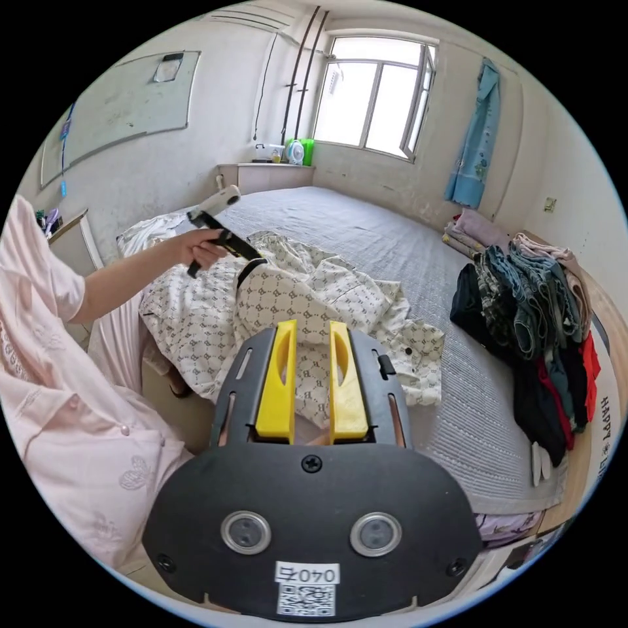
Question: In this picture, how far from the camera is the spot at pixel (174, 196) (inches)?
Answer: 39.9 in.

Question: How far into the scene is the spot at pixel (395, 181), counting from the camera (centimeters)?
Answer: 139.7 cm.

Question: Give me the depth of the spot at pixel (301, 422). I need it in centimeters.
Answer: 26.0 cm.

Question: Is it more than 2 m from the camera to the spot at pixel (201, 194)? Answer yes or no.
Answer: No.

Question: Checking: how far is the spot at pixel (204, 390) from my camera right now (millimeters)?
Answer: 242 mm.

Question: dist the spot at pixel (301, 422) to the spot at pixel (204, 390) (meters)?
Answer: 0.159 m.

